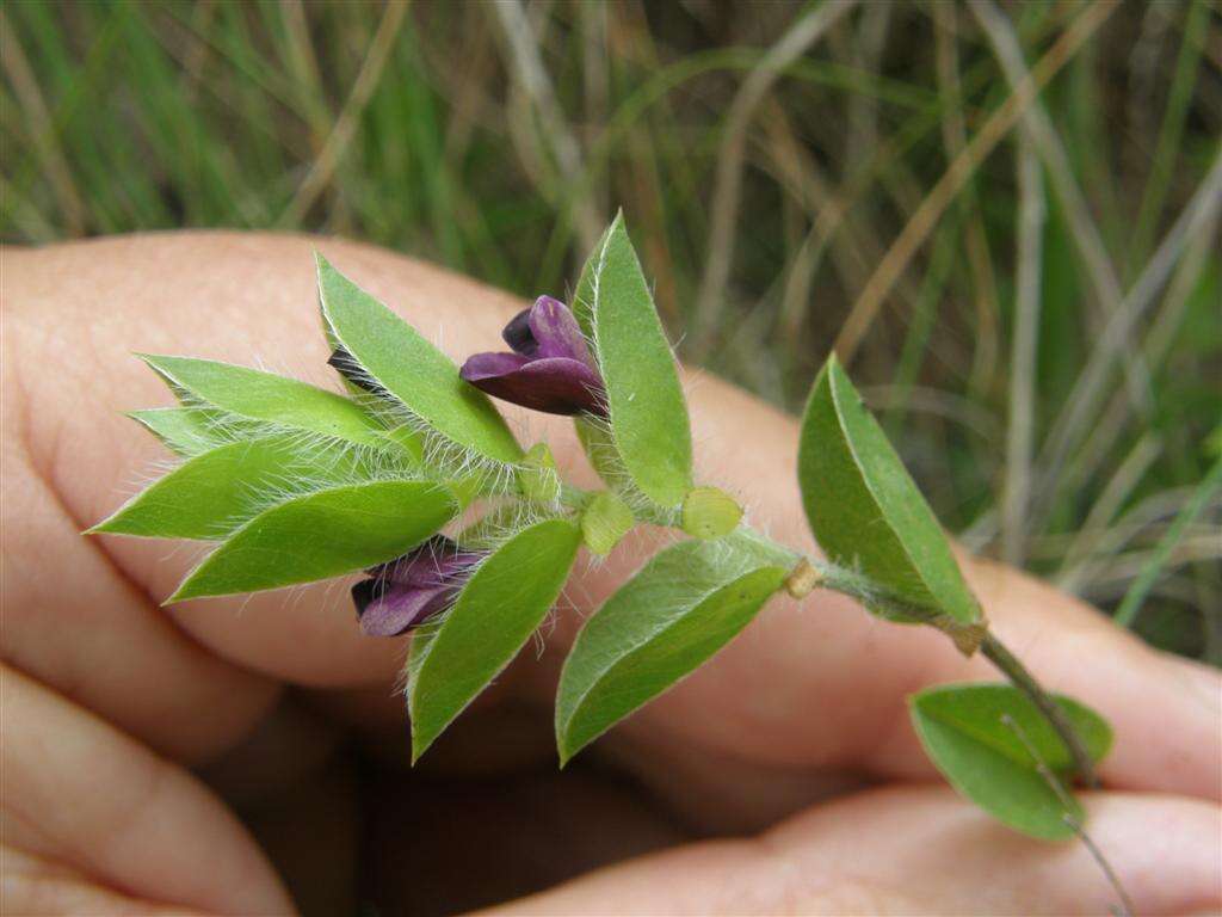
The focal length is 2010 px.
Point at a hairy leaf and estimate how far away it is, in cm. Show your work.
Pixel: (637, 369)
Edges: (608, 231), (671, 504)
Apparent span = √((671 - 608)² + (504 - 231)²) = 280 px
True span ≈ 1.4 cm
Distance from the camera = focal length × true span / apparent span = 2010 × 1.4 / 280 = 10.1 cm
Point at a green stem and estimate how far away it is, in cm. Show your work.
Pixel: (906, 613)
Edges: (565, 488), (1092, 763)
Apparent span = √((1092 - 565)² + (763 - 488)²) = 594 px
True span ≈ 3.2 cm
Distance from the camera = focal length × true span / apparent span = 2010 × 3.2 / 594 = 10.8 cm
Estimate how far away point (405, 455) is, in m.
0.096
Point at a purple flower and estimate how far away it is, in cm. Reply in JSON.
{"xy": [542, 363], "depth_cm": 9.6}
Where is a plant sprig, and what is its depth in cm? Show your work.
Pixel: (538, 523)
Edges: (135, 413), (1103, 721)
Apparent span = √((1103 - 135)² + (721 - 413)²) = 1016 px
True span ≈ 5.0 cm
Distance from the camera = focal length × true span / apparent span = 2010 × 5.0 / 1016 = 9.9 cm
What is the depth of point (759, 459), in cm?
13.4
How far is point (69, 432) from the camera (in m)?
0.119
